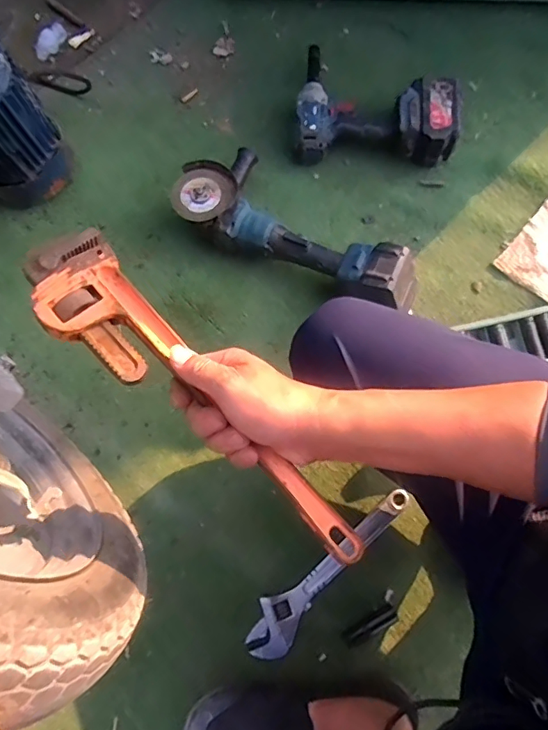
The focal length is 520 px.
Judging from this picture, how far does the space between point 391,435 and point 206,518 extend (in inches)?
16.72

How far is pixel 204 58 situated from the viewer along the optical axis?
94.0 centimetres

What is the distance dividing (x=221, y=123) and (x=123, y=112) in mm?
171

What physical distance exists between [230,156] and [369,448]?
2.171 feet

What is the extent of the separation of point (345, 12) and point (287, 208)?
14.79 inches

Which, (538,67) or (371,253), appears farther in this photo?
(538,67)

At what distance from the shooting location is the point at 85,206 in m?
0.83

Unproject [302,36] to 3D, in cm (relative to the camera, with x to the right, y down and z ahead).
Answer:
(5.2, -59.1, 92.9)

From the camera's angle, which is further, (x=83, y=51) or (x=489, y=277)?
(x=83, y=51)

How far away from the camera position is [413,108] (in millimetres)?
818

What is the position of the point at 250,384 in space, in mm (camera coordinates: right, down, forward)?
(-18, 14, 383)

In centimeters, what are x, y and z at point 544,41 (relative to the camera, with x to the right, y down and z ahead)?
(46.7, -55.8, 89.2)

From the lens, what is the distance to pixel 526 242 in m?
0.84

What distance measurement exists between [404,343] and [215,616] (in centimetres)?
44.0

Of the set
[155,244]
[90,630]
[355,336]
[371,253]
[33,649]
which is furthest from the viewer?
[155,244]

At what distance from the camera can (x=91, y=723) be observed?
652 mm

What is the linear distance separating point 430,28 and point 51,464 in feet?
2.98

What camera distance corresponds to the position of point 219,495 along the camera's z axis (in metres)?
0.72

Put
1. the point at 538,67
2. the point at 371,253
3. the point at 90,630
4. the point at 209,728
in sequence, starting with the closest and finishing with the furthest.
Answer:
the point at 90,630, the point at 209,728, the point at 371,253, the point at 538,67

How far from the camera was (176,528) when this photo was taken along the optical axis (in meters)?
0.71

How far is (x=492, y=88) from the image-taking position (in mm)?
903

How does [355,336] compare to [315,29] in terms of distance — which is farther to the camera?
[315,29]

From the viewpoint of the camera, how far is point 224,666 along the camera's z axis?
661 millimetres
